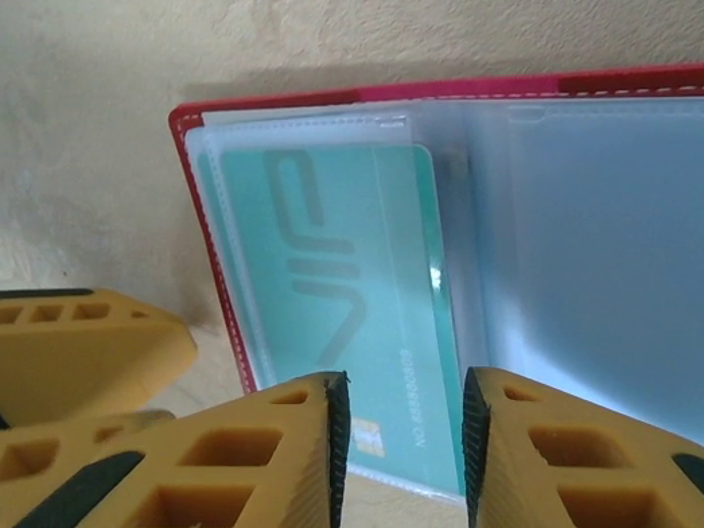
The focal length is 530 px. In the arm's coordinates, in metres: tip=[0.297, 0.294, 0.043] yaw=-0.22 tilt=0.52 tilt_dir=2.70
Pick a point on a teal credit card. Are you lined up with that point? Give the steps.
Teal credit card: pixel (327, 232)
Where the gripper would land: (449, 342)
Gap right in the picture ≈ -0.028 m
Gap up in the picture ≈ 0.018 m
Picture right, in the arm's axes = (cos(yaw), sin(yaw)) = (cos(-0.22), sin(-0.22)) = (0.976, -0.218)
Picture up, in the arm's axes = (-sin(yaw), cos(yaw)) = (0.218, 0.976)
Move = gap right × picture right + gap up × picture up = -0.028 × (0.976, -0.218) + 0.018 × (0.218, 0.976) = (-0.023, 0.024) m
New position = tip + move = (0.297, 0.294) + (-0.023, 0.024) = (0.274, 0.318) m
Distance to move = √((-0.023)² + 0.024²) = 0.033 m
Lined up (within 0.02 m)? 0.033 ≥ 0.02, so no
